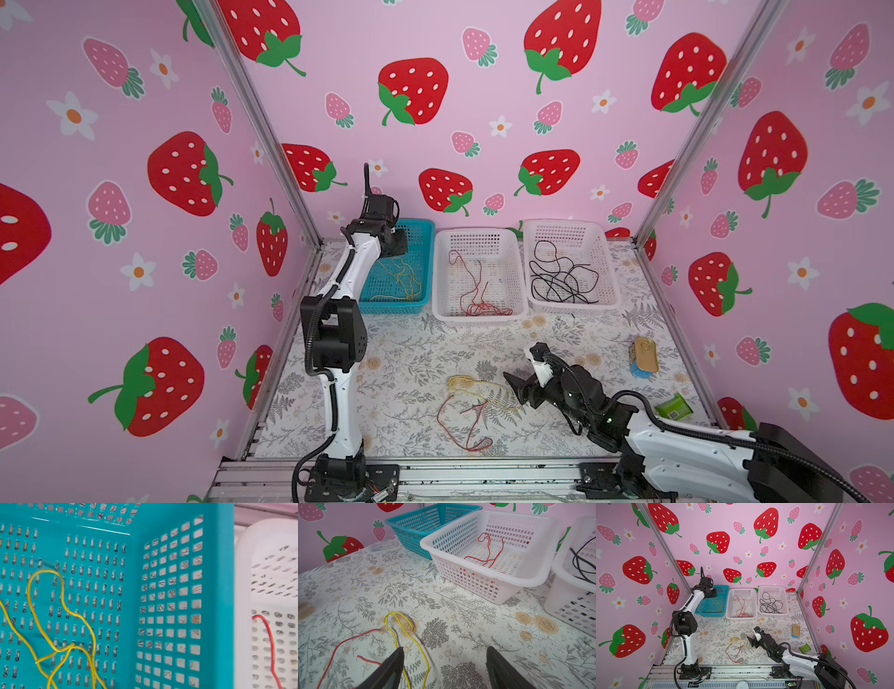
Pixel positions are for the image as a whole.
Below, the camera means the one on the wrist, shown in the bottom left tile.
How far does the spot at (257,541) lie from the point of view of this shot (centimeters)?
The camera is 21.2cm from the spot at (257,541).
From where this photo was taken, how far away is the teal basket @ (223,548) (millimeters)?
Depth: 191mm.
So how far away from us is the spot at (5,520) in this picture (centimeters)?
22.4cm or so.
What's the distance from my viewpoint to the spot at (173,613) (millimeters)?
215mm.
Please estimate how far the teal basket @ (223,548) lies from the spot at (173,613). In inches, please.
Around 2.3in.
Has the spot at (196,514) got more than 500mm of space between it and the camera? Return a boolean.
False
